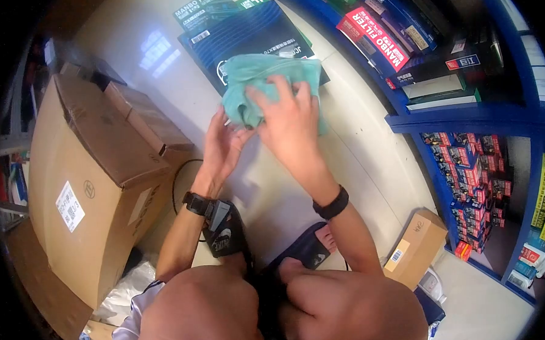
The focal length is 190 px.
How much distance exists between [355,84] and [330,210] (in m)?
0.43

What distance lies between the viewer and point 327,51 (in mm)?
483

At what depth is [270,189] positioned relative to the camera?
1.752 ft

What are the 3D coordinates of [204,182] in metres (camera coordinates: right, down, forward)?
(-0.130, 0.024, 0.345)

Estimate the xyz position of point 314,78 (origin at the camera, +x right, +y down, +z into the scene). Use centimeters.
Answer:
(8.1, -18.2, 33.1)

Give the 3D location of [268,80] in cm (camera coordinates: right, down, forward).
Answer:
(-0.8, -15.0, 28.9)

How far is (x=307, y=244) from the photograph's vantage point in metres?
0.53

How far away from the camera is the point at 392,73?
0.35 metres

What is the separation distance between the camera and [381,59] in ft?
1.10

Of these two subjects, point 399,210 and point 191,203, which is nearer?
point 191,203

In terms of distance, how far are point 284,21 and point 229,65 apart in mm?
157

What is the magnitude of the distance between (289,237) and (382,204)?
34.9 cm

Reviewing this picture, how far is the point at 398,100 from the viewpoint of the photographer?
423 mm

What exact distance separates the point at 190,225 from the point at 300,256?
0.35m

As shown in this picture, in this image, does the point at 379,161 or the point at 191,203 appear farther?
the point at 379,161

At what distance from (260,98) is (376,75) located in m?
0.36

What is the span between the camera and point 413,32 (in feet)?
0.76

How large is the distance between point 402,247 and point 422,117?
1.579 feet

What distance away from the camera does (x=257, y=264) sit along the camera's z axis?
53.6cm

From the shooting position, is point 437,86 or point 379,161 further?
point 379,161

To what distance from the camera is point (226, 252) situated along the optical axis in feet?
1.49
